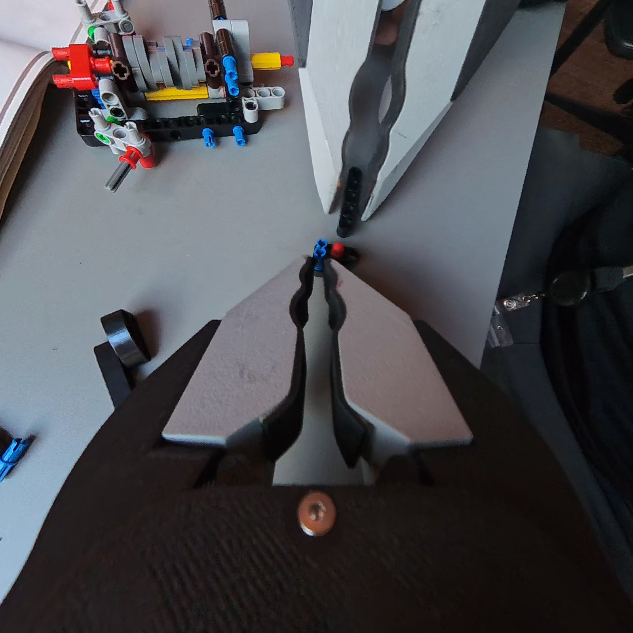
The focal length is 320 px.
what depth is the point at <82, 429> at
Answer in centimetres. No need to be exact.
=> ~14cm.
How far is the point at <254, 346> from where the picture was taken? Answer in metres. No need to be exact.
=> ~0.09m.
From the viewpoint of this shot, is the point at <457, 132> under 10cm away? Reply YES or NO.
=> NO.
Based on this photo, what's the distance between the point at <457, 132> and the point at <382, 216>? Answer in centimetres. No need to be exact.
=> ~8cm.
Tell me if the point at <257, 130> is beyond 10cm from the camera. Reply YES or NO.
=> YES.
